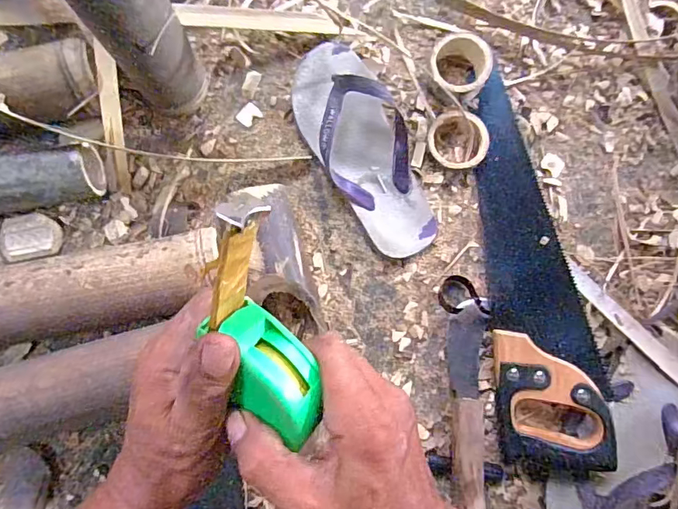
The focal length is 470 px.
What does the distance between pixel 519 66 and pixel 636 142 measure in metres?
0.164

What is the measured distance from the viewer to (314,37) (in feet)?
1.798

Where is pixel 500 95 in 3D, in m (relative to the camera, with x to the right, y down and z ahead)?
(0.188, -0.185, 0.547)

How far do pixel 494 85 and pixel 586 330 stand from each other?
0.292 metres

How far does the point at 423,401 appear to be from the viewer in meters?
0.516

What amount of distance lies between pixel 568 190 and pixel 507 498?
0.350 m

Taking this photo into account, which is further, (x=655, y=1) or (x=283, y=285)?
(x=655, y=1)

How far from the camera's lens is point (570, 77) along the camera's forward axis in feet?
1.811

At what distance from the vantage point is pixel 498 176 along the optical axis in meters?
0.542

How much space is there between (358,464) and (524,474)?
0.370m

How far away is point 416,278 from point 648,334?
0.261 meters

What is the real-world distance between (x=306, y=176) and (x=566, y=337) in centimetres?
33.3

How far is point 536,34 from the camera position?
55.5 cm

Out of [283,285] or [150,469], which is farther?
[283,285]

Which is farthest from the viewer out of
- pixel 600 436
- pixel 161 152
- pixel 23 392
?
pixel 161 152

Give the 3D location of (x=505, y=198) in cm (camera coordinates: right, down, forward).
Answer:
(19.1, -6.5, 53.9)

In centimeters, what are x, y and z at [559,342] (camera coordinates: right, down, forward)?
(23.8, 9.5, 50.8)

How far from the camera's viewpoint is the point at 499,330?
51.3 cm

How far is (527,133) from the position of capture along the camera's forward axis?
21.60 inches

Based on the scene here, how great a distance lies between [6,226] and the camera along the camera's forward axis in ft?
1.645

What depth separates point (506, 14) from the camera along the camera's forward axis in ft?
1.819

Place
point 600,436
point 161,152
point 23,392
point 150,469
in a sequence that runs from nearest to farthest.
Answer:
1. point 150,469
2. point 23,392
3. point 600,436
4. point 161,152

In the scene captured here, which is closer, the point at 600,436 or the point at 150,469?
the point at 150,469
